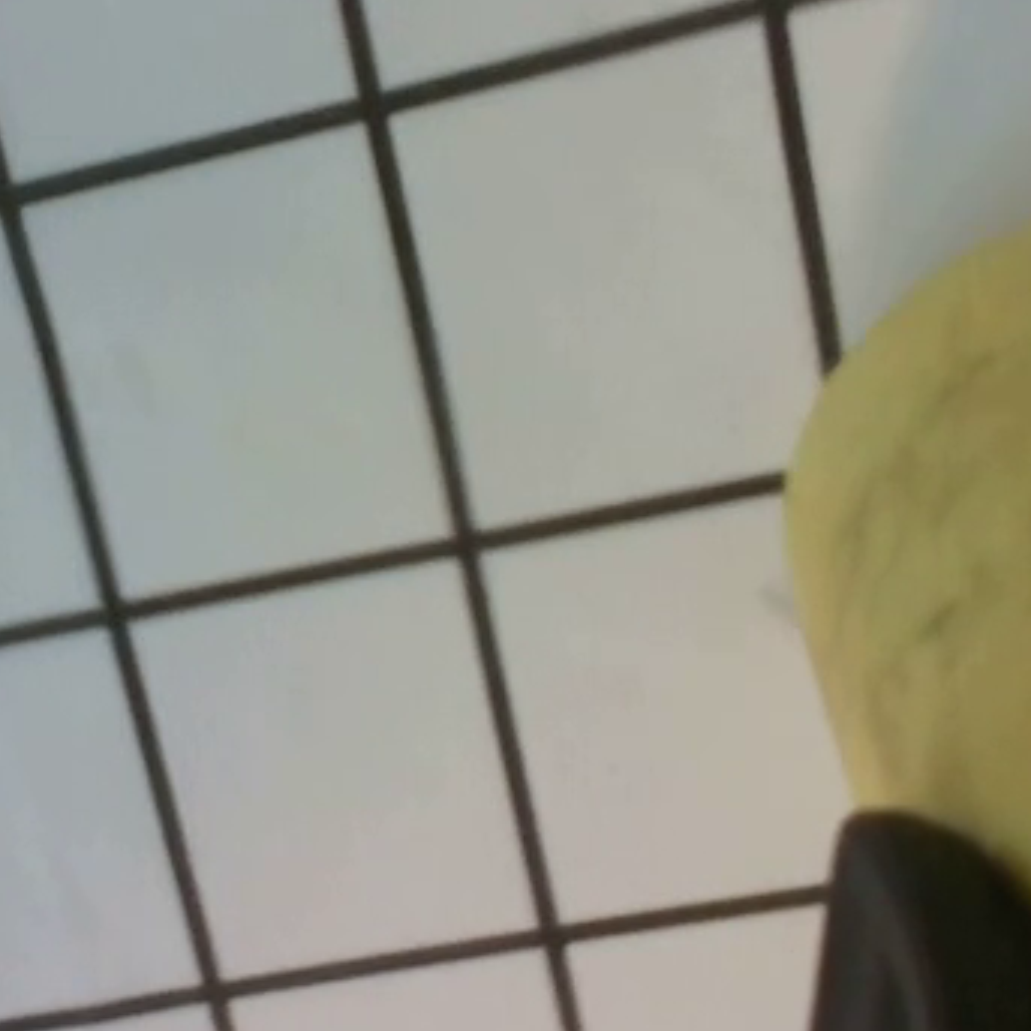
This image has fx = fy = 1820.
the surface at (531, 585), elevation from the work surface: 0cm.
